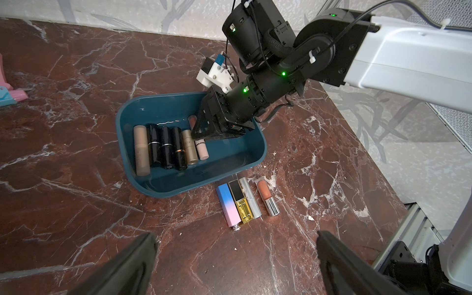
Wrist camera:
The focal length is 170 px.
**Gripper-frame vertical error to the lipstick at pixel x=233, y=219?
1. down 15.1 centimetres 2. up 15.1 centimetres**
1.

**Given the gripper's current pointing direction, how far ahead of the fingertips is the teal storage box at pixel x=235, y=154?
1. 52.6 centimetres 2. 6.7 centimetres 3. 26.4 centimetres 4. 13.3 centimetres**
3.

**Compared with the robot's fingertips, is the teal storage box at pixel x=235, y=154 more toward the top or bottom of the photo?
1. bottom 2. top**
2.

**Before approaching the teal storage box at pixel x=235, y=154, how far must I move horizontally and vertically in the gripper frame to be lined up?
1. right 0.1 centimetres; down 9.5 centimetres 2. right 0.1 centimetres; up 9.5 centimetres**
1.

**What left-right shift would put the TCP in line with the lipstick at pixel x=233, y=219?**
Left 0.2 centimetres

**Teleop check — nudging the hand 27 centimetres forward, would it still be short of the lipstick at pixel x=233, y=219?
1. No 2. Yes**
1.

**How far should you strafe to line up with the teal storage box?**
Right 0.1 centimetres

